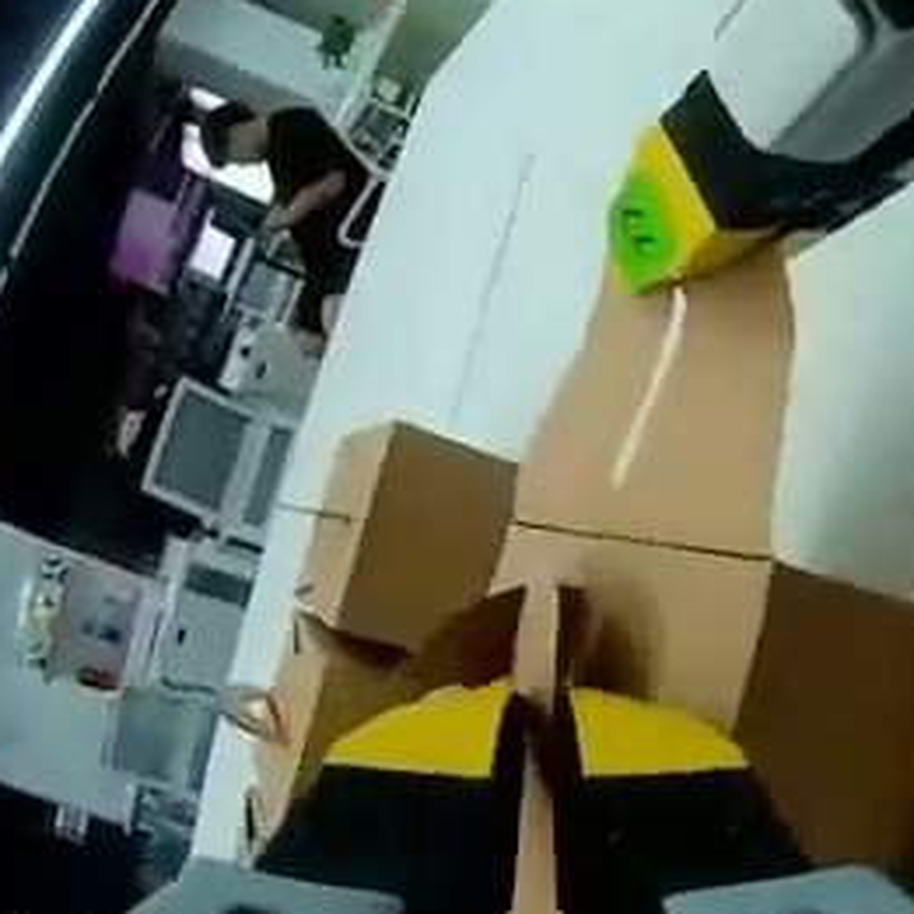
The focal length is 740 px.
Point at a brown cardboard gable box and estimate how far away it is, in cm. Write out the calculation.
Location: (411, 520)
Edges: (373, 638), (440, 436)
Size in the image = sqrt((440 - 373)**2 + (638 - 436)**2) = 213 px
Actual size ~ 9.6 cm
Depth = focal length * actual size / size in the image = 740 * 9.6 / 213 = 33.4 cm
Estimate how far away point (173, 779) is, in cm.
252.4
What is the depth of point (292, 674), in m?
0.320
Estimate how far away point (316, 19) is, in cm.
593.8
